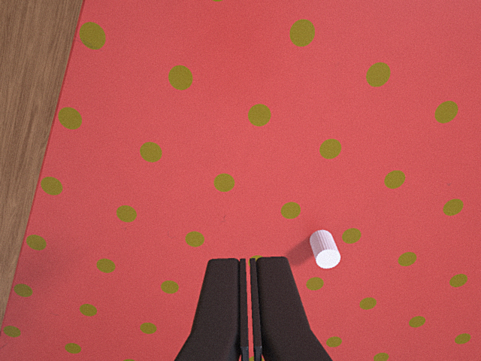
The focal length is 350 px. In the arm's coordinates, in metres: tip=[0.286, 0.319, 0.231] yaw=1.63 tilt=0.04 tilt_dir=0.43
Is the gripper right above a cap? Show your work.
Cap: at (325, 249)
Spot straight below the gripper: (239, 119)
Offset right in the image ~ 0.060 m
Offset up in the image ~ -0.096 m
Image right, in the arm's axes = (cos(yaw), sin(yaw)) = (cos(1.63), sin(1.63)) = (-0.059, 0.998)
Image up, in the arm's axes = (-sin(yaw), cos(yaw)) = (-0.998, -0.059)
Move = offset right * image right + offset up * image up = 0.060 * (-0.059, 0.998) + (-0.096) * (-0.998, -0.059) = (0.092, 0.066) m
New position = tip + move = (0.286, 0.319) + (0.092, 0.066) = (0.378, 0.385) m
Distance to move = sqrt(0.092**2 + 0.066**2) = 0.113 m
Lined up (within 0.02 m)? 0.113 >= 0.02, so no
